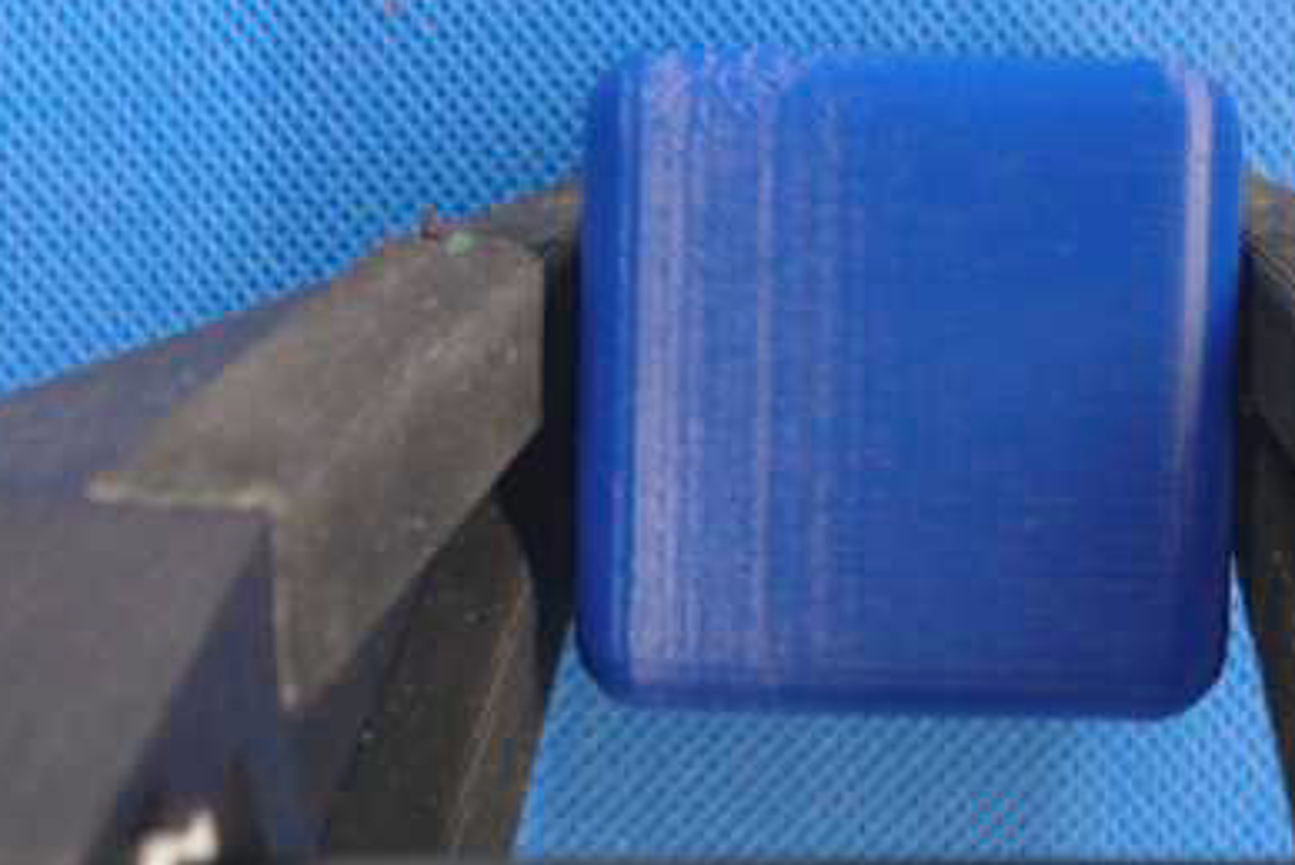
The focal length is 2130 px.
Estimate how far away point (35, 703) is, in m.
0.085
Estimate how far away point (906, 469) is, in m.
0.132
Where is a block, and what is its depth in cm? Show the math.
Position in the image: (906, 375)
Opposite edges: (582, 379), (1233, 390)
Size in the image = sqrt((1233 - 582)^2 + (390 - 379)^2) = 651 px
Real size ≈ 4.1 cm
Distance from the camera = focal length * real size / size in the image = 2130 * 4.1 / 651 = 13.4 cm
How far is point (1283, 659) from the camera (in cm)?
13.8
